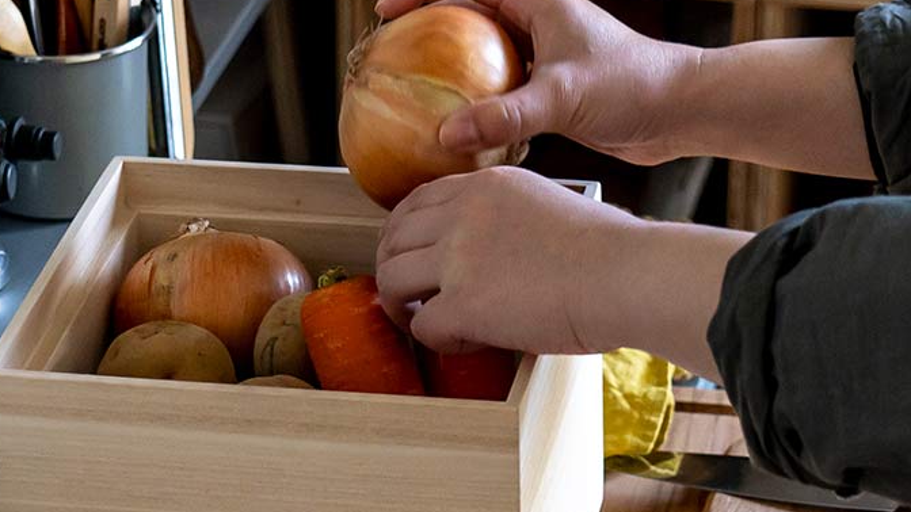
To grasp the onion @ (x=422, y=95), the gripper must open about 0.1 meters.
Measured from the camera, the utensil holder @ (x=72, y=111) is 1.8 meters away.
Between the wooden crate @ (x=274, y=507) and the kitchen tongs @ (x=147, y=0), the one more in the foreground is the wooden crate.
